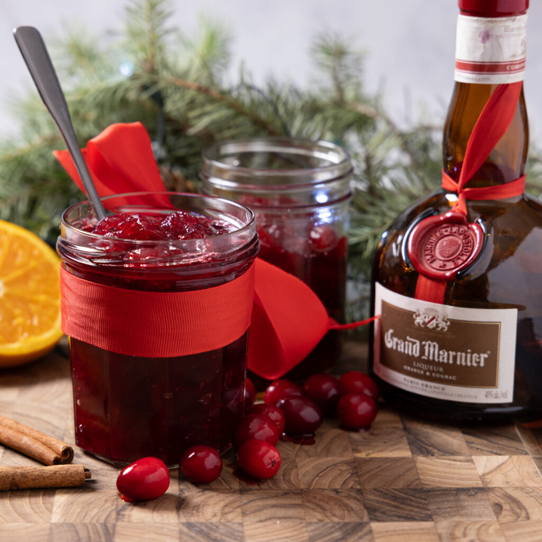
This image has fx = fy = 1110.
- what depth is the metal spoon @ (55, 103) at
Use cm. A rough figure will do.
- Around 49 centimeters
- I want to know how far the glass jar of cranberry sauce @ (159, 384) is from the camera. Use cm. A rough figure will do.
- Around 45 centimeters
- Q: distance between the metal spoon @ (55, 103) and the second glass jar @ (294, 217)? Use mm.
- Around 123 millimeters
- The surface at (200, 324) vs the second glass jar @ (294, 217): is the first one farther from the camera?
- No
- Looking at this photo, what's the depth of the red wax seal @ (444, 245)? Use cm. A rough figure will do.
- Around 49 centimeters
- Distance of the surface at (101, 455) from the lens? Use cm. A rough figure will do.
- Around 47 centimeters
